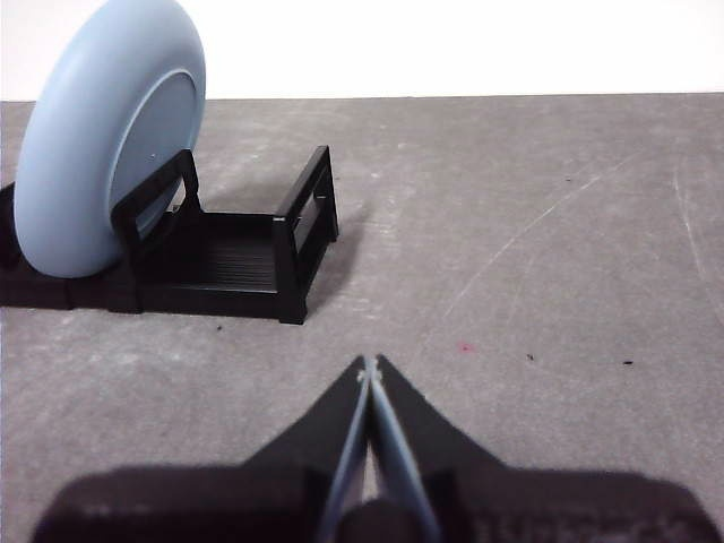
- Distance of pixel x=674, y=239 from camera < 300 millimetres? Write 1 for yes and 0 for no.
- 0
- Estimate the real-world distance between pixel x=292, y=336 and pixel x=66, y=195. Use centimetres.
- about 14.8 centimetres
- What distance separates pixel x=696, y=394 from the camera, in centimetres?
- about 26.9 centimetres
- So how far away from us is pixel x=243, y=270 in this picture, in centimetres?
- about 38.2 centimetres
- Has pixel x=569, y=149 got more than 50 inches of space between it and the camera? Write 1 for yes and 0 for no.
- 0
